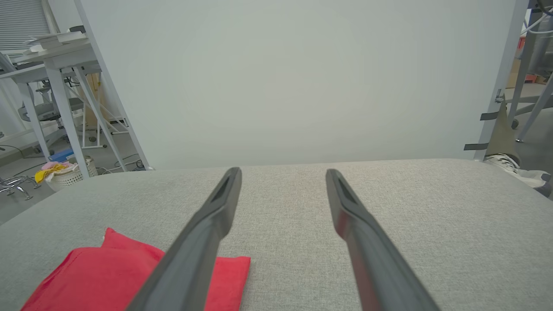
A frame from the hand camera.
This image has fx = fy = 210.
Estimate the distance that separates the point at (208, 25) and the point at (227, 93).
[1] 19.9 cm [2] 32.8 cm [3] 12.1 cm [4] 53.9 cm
[1] 19.9 cm
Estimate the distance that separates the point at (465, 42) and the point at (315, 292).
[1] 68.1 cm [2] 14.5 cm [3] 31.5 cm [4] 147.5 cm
[1] 68.1 cm
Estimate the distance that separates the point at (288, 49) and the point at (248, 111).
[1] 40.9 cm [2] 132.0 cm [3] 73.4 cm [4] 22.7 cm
[4] 22.7 cm
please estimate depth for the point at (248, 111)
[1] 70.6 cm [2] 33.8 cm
[1] 70.6 cm
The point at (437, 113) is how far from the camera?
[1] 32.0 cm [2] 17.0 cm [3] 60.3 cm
[3] 60.3 cm
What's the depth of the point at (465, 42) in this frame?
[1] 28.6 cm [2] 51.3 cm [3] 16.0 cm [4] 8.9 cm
[2] 51.3 cm
